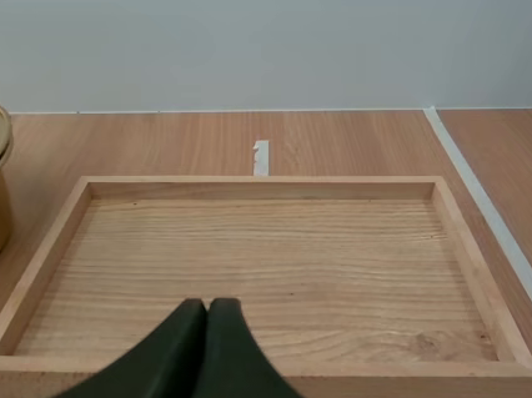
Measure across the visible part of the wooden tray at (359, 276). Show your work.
True span ≈ 26.0 cm
Edges: (16, 289), (499, 292)
Apparent span = √((499 - 16)² + (292 - 289)²) = 483 px
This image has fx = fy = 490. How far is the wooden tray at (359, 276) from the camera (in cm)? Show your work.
Distance from the camera = focal length × true span / apparent span = 490 × 26.0 / 483 = 26.4 cm
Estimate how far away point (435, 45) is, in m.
0.440
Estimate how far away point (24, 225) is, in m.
0.344
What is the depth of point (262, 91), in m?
0.473
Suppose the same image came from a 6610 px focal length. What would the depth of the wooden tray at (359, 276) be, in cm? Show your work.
Distance from the camera = focal length × true span / apparent span = 6610 × 26.0 / 483 = 355.8 cm
